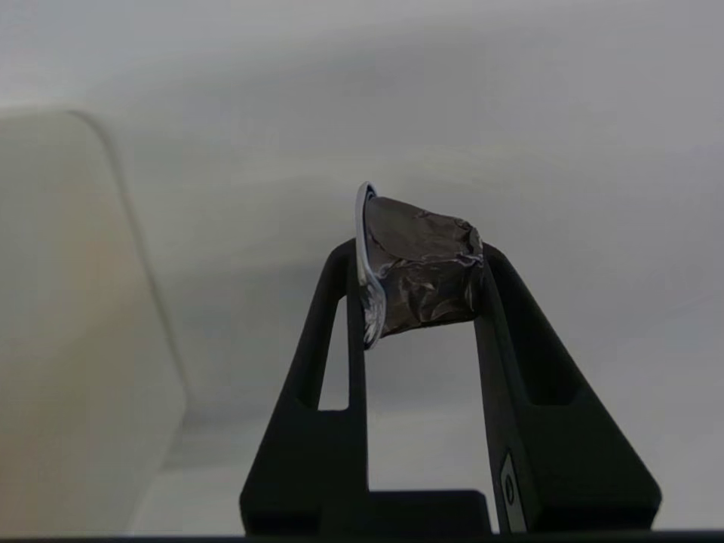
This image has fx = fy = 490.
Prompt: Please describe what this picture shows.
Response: A black two-fingered gripper holds a small, crinkled dark brown capsule above a pale surface, with a cream-coloured rounded object at the left.

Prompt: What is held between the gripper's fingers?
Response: A small dark brown capsule with a foil-like rim

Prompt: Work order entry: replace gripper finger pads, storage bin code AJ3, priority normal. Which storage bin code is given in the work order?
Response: The storage bin code is AJ3.

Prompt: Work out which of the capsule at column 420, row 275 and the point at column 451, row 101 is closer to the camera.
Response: The capsule at column 420, row 275.

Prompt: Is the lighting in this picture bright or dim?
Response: The lighting is fairly dim, with soft shadows across the pale surface.

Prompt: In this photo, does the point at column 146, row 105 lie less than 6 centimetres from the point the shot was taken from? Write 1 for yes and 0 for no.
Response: 0

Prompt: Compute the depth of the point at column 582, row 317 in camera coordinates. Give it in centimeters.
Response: Approximately 16.3 centimetres.

